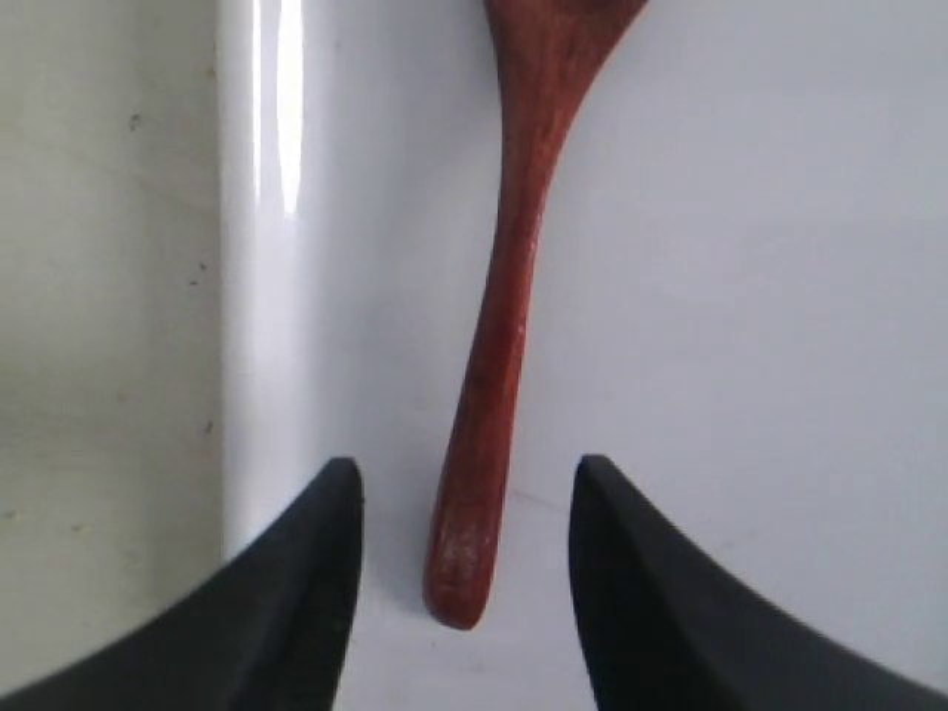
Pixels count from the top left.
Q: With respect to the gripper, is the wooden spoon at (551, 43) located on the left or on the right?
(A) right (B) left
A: (A)
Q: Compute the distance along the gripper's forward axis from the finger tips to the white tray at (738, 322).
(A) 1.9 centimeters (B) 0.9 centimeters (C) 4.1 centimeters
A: (C)
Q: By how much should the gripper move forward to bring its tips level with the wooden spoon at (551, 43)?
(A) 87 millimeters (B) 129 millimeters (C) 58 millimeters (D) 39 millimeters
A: (D)
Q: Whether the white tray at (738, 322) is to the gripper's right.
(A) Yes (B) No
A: (A)
